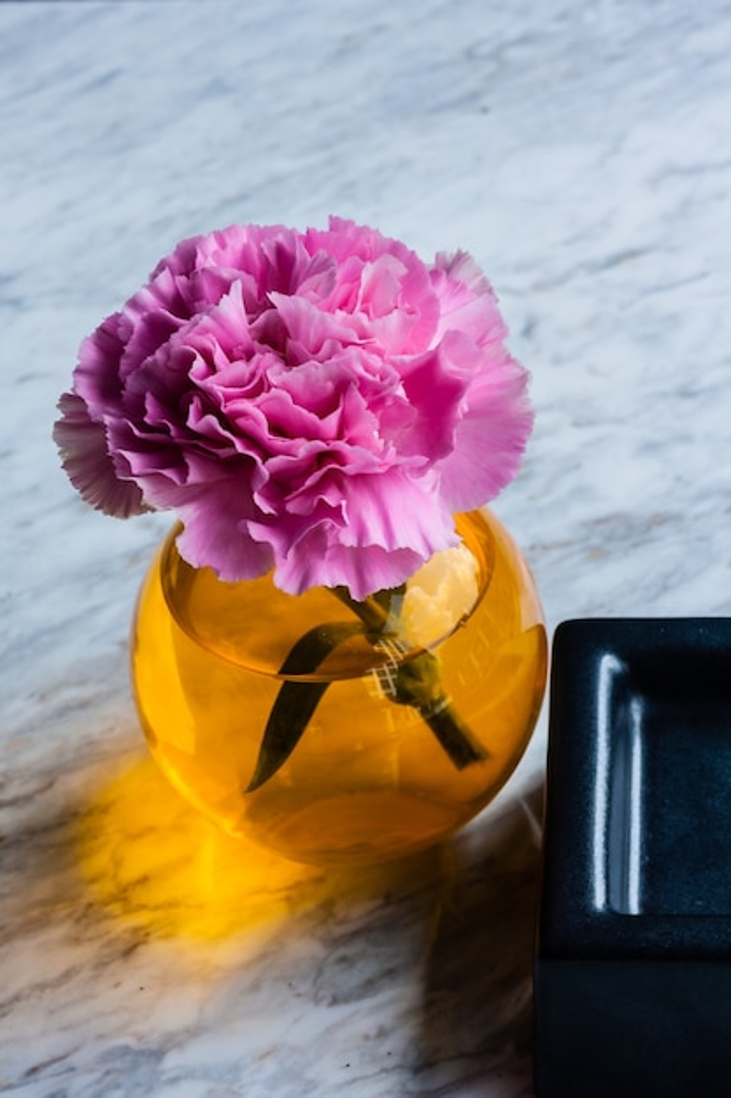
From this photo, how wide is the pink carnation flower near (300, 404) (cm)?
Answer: Around 7.8 cm, I'd say.
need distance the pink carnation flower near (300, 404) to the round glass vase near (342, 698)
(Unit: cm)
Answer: That's roughly 7.0 cm.
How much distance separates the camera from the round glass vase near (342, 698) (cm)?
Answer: The round glass vase near (342, 698) sits about 51.6 cm away.
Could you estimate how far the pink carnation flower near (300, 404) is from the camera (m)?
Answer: 0.470 m or so.
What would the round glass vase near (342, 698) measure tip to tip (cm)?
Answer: I'd put the round glass vase near (342, 698) at 7.5 cm.
